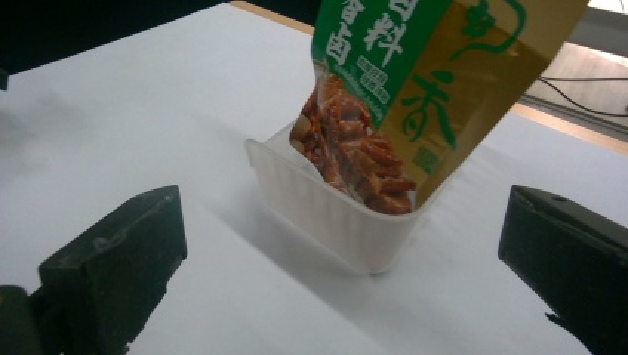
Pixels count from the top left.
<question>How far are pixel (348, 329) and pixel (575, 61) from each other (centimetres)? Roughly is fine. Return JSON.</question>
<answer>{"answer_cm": 217}</answer>
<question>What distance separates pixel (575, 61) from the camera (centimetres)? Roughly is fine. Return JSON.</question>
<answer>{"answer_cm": 173}</answer>
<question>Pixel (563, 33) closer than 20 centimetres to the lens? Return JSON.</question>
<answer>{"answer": true}</answer>
